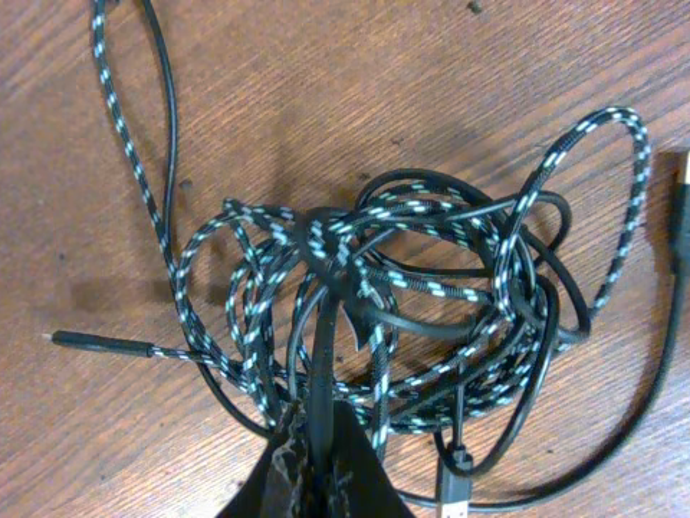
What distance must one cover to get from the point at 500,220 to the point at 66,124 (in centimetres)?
19.5

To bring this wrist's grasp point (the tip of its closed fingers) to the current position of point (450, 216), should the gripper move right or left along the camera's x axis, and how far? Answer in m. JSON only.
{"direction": "right", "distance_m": 0.041}

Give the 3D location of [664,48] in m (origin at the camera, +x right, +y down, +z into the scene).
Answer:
(0.127, -0.084, 0.188)

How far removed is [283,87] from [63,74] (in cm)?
10.3

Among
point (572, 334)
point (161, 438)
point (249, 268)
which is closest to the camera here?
point (572, 334)

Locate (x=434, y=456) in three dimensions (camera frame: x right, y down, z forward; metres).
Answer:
(0.041, 0.091, 0.216)

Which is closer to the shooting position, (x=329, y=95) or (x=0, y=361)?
(x=329, y=95)

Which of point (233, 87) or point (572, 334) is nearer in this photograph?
point (572, 334)

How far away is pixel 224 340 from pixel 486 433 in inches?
5.01

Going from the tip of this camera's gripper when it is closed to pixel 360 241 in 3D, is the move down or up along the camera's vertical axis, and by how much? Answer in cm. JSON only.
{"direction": "up", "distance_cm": 4.1}

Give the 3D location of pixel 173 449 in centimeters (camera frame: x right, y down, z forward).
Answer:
(-8.5, 9.4, 22.6)

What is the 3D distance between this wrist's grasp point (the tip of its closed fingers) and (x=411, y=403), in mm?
103

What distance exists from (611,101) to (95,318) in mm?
249

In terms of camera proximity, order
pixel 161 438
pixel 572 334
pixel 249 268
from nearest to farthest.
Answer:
1. pixel 572 334
2. pixel 249 268
3. pixel 161 438

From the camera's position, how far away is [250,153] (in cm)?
20.6

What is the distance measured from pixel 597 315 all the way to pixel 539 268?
0.03 m

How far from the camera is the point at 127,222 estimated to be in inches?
8.43

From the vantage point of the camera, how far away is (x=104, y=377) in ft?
0.74

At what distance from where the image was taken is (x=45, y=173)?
214 millimetres

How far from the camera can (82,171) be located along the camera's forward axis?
0.21 m

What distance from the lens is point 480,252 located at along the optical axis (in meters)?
0.17

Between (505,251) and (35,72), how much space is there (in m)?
0.22

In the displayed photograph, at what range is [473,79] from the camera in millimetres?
195

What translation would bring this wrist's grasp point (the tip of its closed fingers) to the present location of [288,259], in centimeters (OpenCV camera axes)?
(-1.7, -3.4, 7.9)

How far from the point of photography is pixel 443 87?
196 millimetres

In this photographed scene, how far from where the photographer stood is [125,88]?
20.7 cm

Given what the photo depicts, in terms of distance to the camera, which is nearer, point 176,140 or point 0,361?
point 176,140
